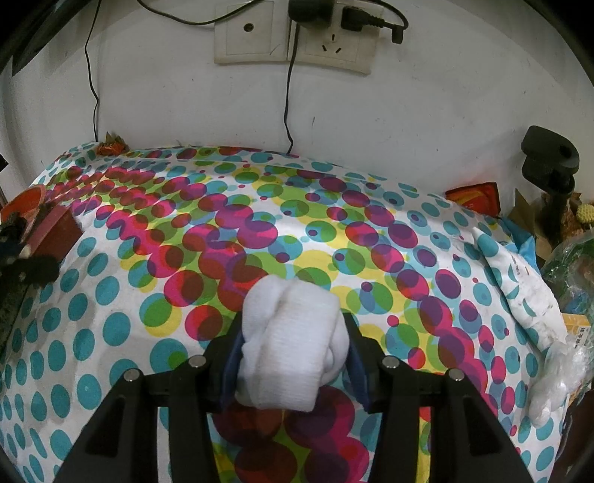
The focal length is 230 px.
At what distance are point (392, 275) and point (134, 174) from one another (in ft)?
1.016

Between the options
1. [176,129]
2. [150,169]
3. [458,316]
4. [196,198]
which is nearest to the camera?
[458,316]

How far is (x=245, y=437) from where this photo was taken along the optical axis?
81 millimetres

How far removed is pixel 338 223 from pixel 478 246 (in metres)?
0.150

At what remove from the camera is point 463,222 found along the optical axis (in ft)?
0.727

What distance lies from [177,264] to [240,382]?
0.105 m

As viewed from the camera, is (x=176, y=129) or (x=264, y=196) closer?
(x=264, y=196)

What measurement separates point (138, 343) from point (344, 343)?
4.74 inches

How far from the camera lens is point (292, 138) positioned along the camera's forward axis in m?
0.258

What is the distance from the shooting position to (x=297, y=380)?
7.0cm

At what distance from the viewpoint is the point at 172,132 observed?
0.896 feet

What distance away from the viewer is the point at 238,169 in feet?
0.796

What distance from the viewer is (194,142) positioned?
0.281m

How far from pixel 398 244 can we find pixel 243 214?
0.439ft

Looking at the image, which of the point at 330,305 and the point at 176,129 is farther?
the point at 176,129

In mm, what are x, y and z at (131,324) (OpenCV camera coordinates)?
(-107, 52, 114)

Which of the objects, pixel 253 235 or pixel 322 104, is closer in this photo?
pixel 253 235

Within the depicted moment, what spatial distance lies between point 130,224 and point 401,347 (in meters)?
0.240

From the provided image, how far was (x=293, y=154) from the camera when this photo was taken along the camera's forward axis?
0.272 m

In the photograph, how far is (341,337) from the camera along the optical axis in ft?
0.283

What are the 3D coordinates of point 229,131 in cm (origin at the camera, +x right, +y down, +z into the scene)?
(-8.6, -14.3, 26.4)

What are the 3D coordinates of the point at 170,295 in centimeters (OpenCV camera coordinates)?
(-8.4, 3.5, 13.3)

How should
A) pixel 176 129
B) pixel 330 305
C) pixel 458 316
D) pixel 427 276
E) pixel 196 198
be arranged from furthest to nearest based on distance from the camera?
pixel 176 129 > pixel 196 198 > pixel 427 276 > pixel 458 316 > pixel 330 305
